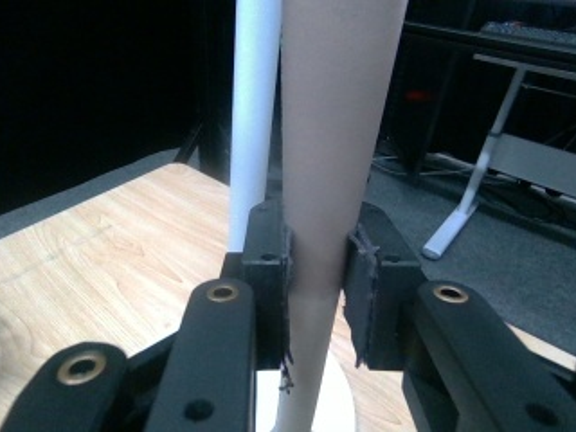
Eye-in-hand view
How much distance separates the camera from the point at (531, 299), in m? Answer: 1.370 m
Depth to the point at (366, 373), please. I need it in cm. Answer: 39.2 cm
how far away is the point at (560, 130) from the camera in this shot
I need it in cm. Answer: 161.0 cm
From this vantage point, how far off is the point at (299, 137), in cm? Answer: 7.4 cm
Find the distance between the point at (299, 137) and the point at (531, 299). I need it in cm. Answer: 157.3 cm
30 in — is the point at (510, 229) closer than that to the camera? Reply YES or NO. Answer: NO
